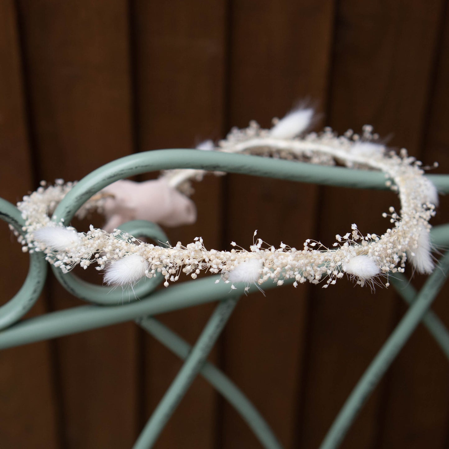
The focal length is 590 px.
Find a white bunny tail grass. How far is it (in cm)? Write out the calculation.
Position in the image: (292, 124)
Edge pixels: (271, 136), (313, 112)
Size in the image = √((313 − 271)² + (136 − 112)²) = 48 px
Actual size ≈ 2.6 cm
Distance from the camera = focal length × actual size / size in the image = 590 × 2.6 / 48 = 32.0 cm
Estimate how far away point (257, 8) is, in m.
0.422
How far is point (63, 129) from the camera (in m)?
0.408
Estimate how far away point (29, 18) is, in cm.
37.4
